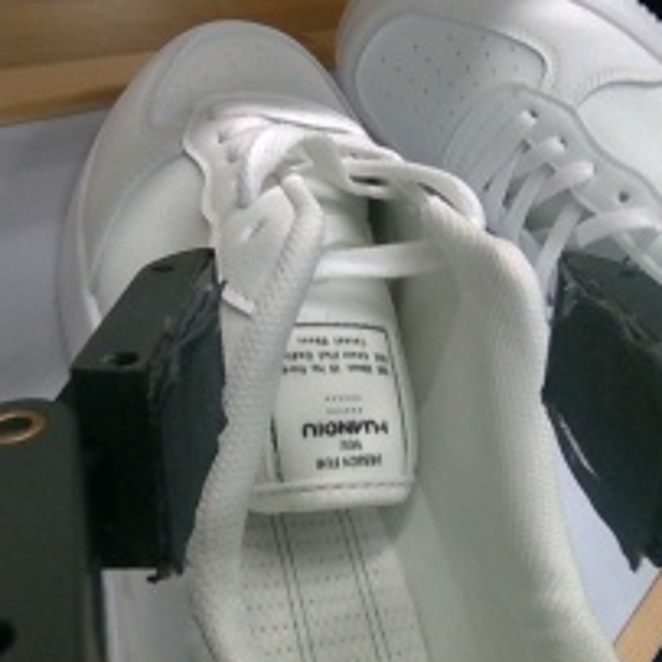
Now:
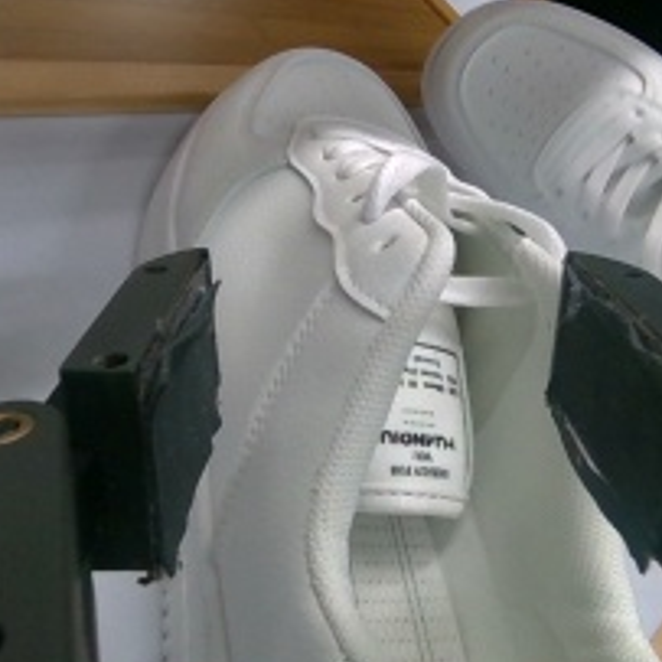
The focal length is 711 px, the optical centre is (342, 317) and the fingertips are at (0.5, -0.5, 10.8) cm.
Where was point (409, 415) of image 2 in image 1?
[333, 403]
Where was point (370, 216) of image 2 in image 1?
[245, 200]
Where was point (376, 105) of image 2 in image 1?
[291, 73]
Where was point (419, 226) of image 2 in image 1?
[290, 205]
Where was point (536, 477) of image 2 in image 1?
[474, 453]
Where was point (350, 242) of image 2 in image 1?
[224, 233]
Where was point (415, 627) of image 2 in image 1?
[369, 622]
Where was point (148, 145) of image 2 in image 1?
[66, 149]
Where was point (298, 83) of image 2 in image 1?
[202, 61]
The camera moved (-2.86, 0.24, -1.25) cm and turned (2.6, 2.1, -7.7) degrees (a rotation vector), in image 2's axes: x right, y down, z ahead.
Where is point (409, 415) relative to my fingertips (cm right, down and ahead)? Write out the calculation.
Match in image 1: (333, 403)
Lens distortion: small
Without the rotation = (333, 403) rotated by (-2.6, -2.1, 7.7) degrees = (293, 432)
Shift in x = 293 - 409 = -116 px
Pixels from centre = 293 - 342 = -49 px
Depth = (focal length * move right - pixels from centre * move ahead) / shift = (711 * (-2.86) - (-49) * (-1.25)) / (-116) = (-2033.46 - 61.25) / (-116) = -2094.71 / (-116) = 18.1 cm
Right of the camera = (x - centre x) * depth / focal length = (409 - 342) * 18.1 / 711 = 1.7 cm
Down from the camera = (y - centre y) * depth / focal length = (415 - 317) * 18.1 / 711 = 2.5 cm
Offset = (right, down, depth) - fingertips = (1.7, 2.5, 18.1) - (0.5, -0.5, 10.8) = (1.2, 3.0, 7.3) cm
Would closing now pinch that exact spot? no
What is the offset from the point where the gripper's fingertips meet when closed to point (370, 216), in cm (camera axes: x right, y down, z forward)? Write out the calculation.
Match in image 1: (245, 200)
Lens distortion: small
Without the rotation = (245, 200) rotated by (-2.6, -2.1, 7.7) degrees = (234, 219)
Shift in x = 234 - 370 = -136 px
Pixels from centre = 234 - 342 = -108 px
Depth = (focal length * move right - pixels from centre * move ahead) / shift = (711 * (-2.86) - (-108) * (-1.25)) / (-136) = (-2033.46 - 135) / (-136) = -2168.46 / (-136) = 15.9 cm
Right of the camera = (x - centre x) * depth / focal length = (370 - 342) * 15.9 / 711 = 0.6 cm
Down from the camera = (y - centre y) * depth / focal length = (216 - 317) * 15.9 / 711 = -2.3 cm
Offset = (right, down, depth) - fingertips = (0.6, -2.3, 15.9) - (0.5, -0.5, 10.8) = (0.1, -1.8, 5.1) cm
Would closing now pinch that exact spot? no
